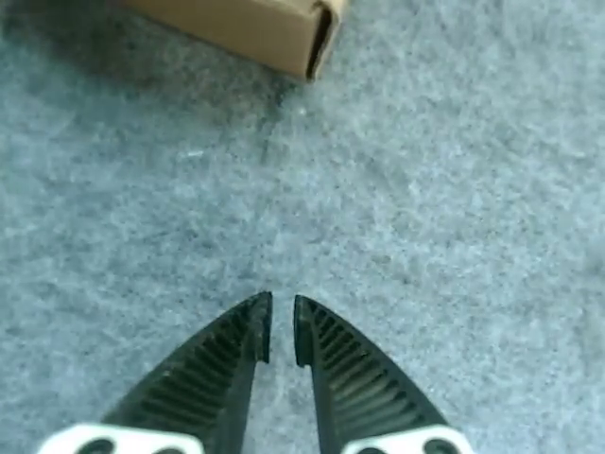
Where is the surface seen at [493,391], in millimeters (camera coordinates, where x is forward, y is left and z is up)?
(132, -56, -50)

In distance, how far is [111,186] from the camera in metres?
0.125

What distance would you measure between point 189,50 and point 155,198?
4.7cm

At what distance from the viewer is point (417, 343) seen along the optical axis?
13.0 cm

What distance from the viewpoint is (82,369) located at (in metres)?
0.119

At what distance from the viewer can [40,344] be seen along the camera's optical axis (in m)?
0.119

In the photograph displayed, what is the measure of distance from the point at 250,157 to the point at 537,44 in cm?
10.4

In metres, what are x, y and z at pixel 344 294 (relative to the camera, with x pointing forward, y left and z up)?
(0.129, -0.010, -0.020)

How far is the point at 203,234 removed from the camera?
126 millimetres

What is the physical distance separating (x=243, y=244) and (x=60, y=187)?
55 mm

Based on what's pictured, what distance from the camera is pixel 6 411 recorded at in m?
0.116

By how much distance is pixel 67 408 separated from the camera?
11.8 centimetres

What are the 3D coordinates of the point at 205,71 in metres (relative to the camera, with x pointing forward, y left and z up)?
(0.131, 0.033, 0.048)

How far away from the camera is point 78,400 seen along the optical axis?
0.118 metres

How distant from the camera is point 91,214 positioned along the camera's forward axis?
0.124 m

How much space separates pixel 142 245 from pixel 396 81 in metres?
0.093

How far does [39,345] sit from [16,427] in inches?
0.91

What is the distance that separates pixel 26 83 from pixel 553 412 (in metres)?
0.188
